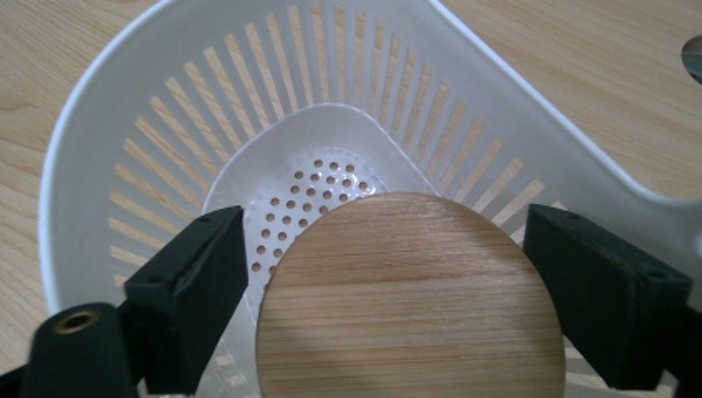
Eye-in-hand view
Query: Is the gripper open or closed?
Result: The gripper is open, with its fingers spread apart.
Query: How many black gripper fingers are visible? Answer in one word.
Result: Two
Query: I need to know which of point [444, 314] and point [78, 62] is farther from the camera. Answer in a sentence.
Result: Of the two, point [444, 314] and point [78, 62], the farther is point [78, 62].
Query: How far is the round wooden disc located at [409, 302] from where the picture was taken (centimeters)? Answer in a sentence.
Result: The depth at the round wooden disc located at [409, 302] is 8.1 centimeters.
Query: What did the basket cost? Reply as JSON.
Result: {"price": null, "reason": "The photo can't show what the basket cost."}
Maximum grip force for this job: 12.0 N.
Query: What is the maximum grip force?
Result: The maximum grip force is 12.0 N.
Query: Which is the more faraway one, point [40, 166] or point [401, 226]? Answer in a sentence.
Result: Ranking point [40, 166] and point [401, 226] by depth, the farther comes out as point [40, 166].
